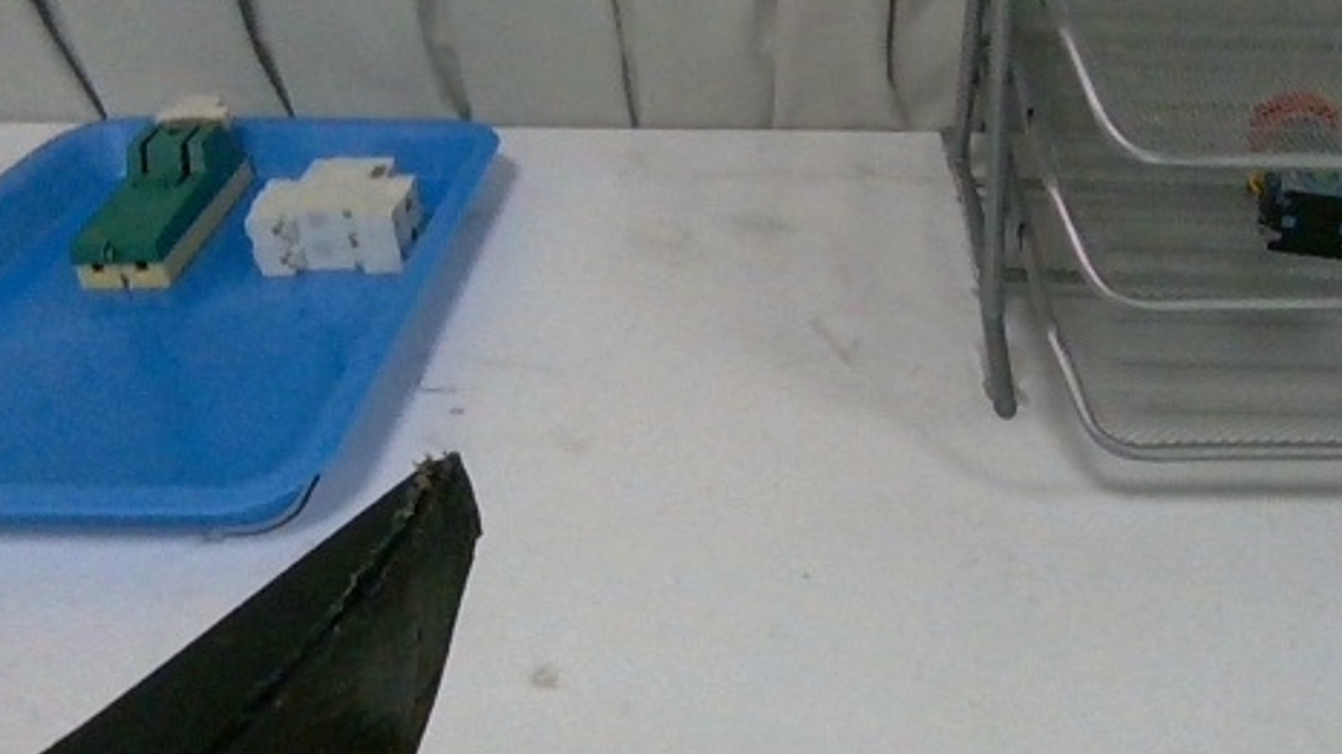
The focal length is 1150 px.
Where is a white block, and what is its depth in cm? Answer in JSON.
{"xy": [332, 220], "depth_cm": 58.5}
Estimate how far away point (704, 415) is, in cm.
50.6
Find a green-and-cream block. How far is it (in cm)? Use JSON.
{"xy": [151, 202], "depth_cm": 60.6}
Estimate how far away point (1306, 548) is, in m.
0.44
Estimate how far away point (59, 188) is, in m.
0.65
